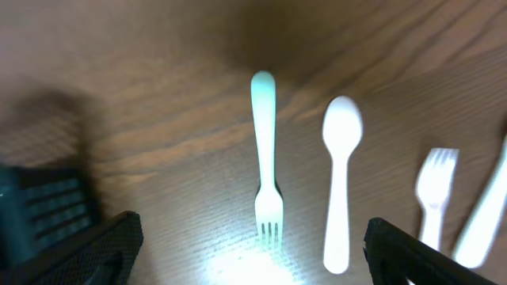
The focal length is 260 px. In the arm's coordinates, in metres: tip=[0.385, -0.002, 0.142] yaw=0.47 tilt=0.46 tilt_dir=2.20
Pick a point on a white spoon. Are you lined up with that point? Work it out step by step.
White spoon: pixel (342, 126)
Going straight down, the gripper lands at: (263, 182)
Gap right in the picture: about 0.071 m
Gap up in the picture: about 0.052 m
Picture right, in the arm's axes = (cos(yaw), sin(yaw)) = (cos(0.47), sin(0.47)) = (0.892, 0.453)
Picture up, in the arm's axes = (-sin(yaw), cos(yaw)) = (-0.453, 0.892)
Move = gap right * picture right + gap up * picture up = 0.071 * (0.892, 0.453) + 0.052 * (-0.453, 0.892) = (0.040, 0.079) m
New position = tip + move = (0.385, -0.002) + (0.040, 0.079) = (0.425, 0.077) m
Distance to move = sqrt(0.040^2 + 0.079^2) = 0.089 m
Lined up (within 0.02 m)? 0.089 >= 0.02, so no
